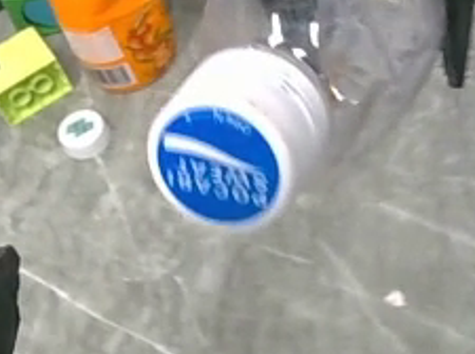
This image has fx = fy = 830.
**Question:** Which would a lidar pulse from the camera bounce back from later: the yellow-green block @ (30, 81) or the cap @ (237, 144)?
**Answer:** The yellow-green block

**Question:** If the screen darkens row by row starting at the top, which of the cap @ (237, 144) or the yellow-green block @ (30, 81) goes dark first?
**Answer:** The yellow-green block

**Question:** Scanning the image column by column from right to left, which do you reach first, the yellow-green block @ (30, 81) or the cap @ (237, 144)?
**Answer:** The cap

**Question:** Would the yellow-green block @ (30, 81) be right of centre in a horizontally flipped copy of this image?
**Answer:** Yes

